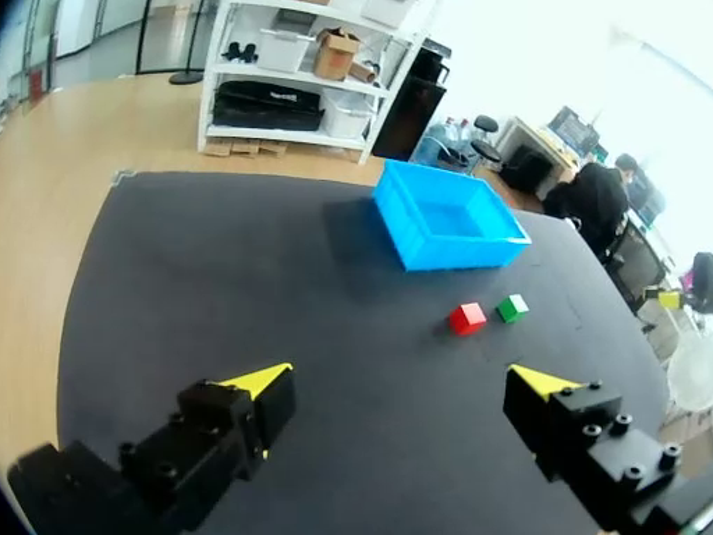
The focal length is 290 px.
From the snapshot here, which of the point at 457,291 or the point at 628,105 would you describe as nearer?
the point at 457,291

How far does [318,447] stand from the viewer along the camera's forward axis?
0.719ft

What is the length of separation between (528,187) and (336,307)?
10.393ft

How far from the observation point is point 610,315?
0.517 metres

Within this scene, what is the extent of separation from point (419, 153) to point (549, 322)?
2072mm

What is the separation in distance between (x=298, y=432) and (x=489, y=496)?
20.6 centimetres

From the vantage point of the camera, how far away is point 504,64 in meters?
1.853

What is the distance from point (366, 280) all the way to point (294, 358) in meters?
0.137

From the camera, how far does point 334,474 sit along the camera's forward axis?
0.677 ft

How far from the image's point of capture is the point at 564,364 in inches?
14.27

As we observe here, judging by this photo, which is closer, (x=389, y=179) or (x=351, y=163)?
(x=389, y=179)

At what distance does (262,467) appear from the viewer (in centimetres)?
19.4

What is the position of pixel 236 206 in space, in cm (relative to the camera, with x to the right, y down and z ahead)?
(-16.6, -8.0, 37.0)

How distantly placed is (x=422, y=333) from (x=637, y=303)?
1586 mm

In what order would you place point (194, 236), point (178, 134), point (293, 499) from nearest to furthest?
point (293, 499), point (194, 236), point (178, 134)

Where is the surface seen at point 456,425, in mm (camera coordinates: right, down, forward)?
(99, 168, 264)

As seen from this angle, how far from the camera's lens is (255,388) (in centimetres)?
8.6

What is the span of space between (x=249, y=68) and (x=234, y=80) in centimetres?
38.9

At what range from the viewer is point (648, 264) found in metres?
1.120

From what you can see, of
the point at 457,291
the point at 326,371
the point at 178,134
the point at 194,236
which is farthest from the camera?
the point at 178,134

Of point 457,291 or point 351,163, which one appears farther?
point 351,163

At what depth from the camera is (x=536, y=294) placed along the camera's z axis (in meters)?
0.456

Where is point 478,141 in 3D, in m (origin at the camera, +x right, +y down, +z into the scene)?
(1.021, -1.096, 2.201)
